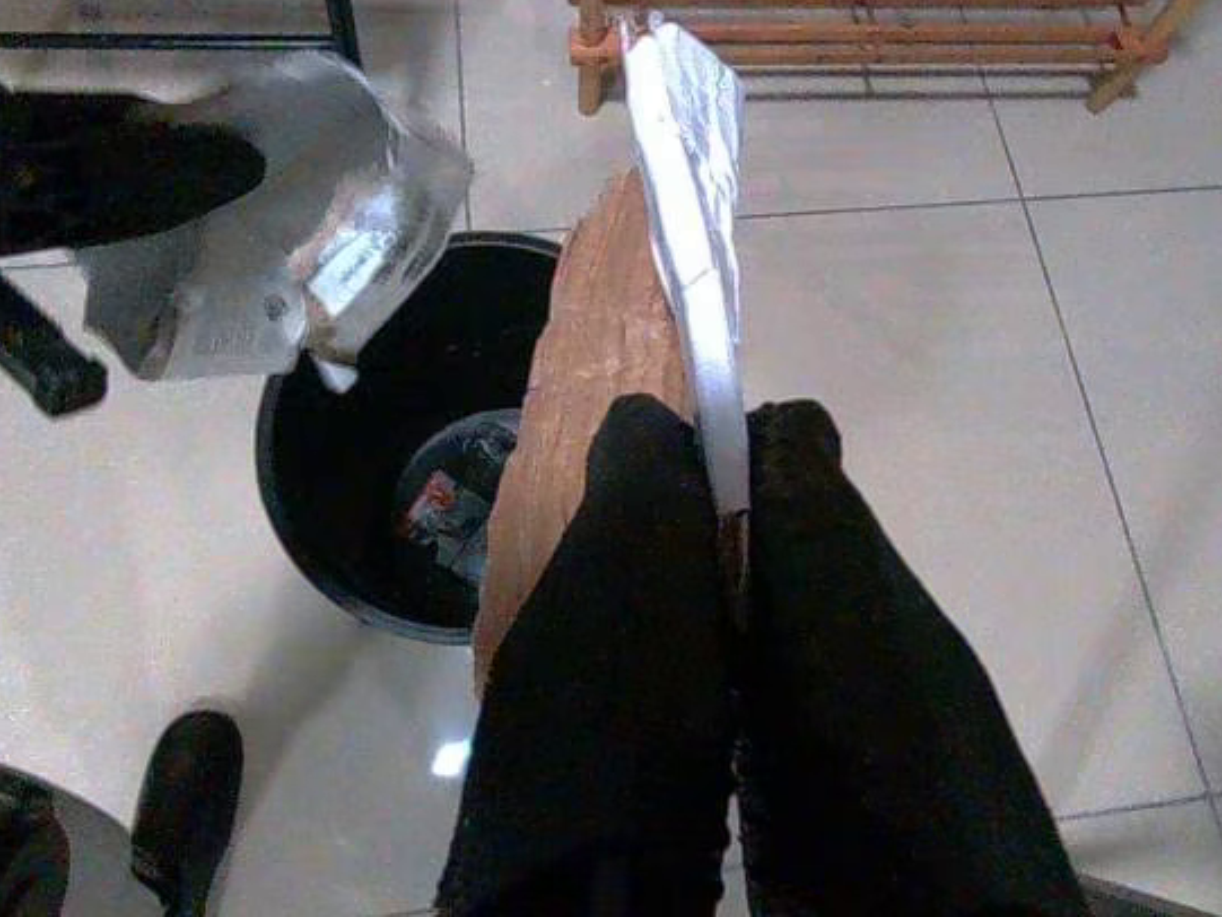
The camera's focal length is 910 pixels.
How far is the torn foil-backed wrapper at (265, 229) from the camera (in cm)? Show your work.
Actual size: about 10.8 cm
Endpoints: (161, 378), (369, 83)
Apparent size = sqrt((369 - 161)^2 + (378 - 83)^2) = 361 px
Distance from the camera = focal length * actual size / apparent size = 910 * 10.8 / 361 = 27.2 cm
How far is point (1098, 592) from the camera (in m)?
0.759
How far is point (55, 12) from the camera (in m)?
0.905
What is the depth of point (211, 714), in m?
0.670
